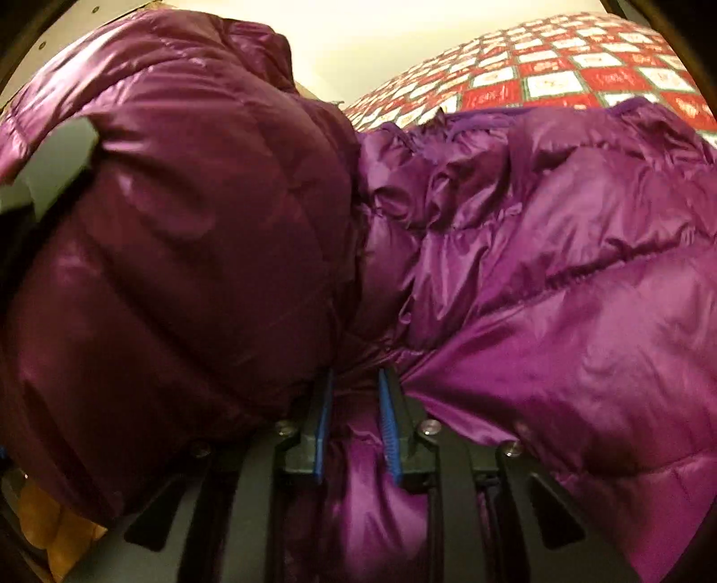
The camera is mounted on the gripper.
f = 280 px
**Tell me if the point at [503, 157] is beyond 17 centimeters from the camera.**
No

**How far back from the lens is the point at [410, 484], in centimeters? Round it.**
Its depth is about 6 centimeters.

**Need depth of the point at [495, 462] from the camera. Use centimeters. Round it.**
6 centimeters, roughly.

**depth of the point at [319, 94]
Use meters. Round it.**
About 1.56 meters from the camera.

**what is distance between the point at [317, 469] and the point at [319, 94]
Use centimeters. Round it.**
About 220 centimeters apart.

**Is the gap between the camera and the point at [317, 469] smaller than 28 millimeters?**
No

